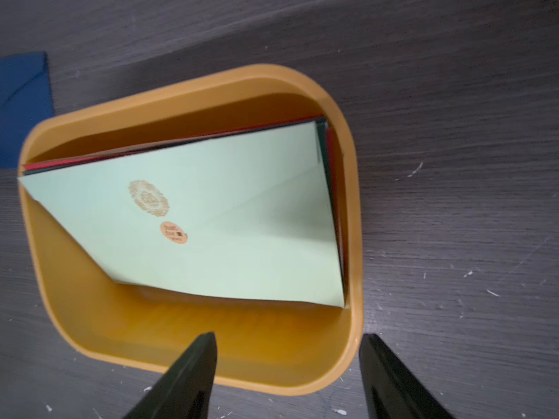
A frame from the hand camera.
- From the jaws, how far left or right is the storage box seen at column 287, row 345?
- 0.6 centimetres left.
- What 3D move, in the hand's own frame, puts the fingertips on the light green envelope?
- 3.2 centimetres left, then 4.0 centimetres up, then 5.5 centimetres forward.
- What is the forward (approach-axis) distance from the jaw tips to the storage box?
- 4.1 centimetres.
